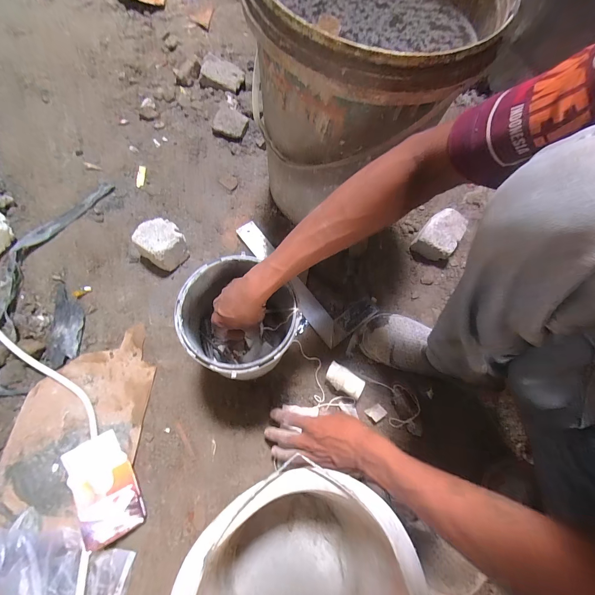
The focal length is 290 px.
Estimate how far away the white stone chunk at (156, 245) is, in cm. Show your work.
Endpoints: (142, 222), (180, 265)
Actual span: about 11.0 cm
Span in the image = sqrt((180 - 142)^2 + (265 - 222)^2) = 57 px
Depth = focal length * actual span / span in the image = 290 * 11.0 / 57 = 56.0 cm
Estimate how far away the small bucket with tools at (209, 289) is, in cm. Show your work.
Endpoints: (173, 317), (301, 317)
Actual span: about 19.6 cm
Span in the image = 301 - 173 = 128 px
Depth = focal length * actual span / span in the image = 290 * 19.6 / 128 = 44.4 cm
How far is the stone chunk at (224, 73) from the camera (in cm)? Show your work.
Endpoints: (200, 69), (245, 79)
Actual span: about 12.1 cm
Span in the image = sqrt((245 - 200)^2 + (79 - 69)^2) = 46 px
Depth = focal length * actual span / span in the image = 290 * 12.1 / 46 = 76.3 cm
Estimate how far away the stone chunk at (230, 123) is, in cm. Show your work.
Endpoints: (213, 118), (246, 131)
Actual span: about 8.8 cm
Span in the image = sqrt((246 - 213)^2 + (131 - 118)^2) = 35 px
Depth = focal length * actual span / span in the image = 290 * 8.8 / 35 = 72.9 cm
